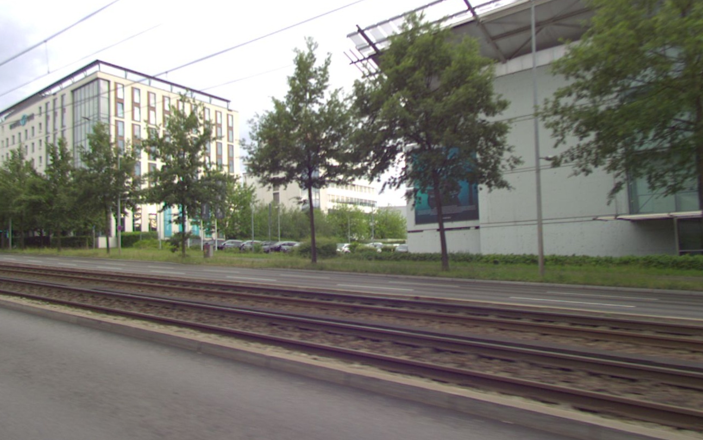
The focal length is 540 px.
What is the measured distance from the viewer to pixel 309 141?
2783 centimetres

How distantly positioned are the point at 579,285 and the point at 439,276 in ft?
19.0

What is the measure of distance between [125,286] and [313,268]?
13.6 m

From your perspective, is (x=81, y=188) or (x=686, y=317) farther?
(x=81, y=188)

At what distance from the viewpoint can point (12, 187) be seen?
211 feet

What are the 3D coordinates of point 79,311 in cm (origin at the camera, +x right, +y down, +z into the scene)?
(-539, 177, 1040)

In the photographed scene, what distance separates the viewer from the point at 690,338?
865cm

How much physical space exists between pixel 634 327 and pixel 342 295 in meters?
6.99

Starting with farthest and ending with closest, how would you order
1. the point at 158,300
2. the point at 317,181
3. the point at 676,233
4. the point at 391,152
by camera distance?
the point at 676,233 → the point at 317,181 → the point at 391,152 → the point at 158,300

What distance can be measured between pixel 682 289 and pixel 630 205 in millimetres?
17674

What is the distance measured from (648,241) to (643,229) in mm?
748

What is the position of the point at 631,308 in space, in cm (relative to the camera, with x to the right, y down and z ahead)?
(626, 193, 1261)

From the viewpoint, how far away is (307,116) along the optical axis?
27.1 m

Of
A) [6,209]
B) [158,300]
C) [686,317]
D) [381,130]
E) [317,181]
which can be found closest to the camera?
[686,317]

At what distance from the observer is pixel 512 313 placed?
10487mm

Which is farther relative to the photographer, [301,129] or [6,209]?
[6,209]

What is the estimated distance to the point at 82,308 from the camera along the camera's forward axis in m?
10.8

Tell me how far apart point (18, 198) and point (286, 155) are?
1902 inches

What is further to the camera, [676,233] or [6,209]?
[6,209]

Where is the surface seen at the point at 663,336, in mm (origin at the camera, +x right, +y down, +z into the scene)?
(4745, 1735, 8622)

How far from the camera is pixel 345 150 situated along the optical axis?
86.6 ft

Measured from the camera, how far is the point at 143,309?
11.4 meters

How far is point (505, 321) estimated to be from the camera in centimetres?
1019
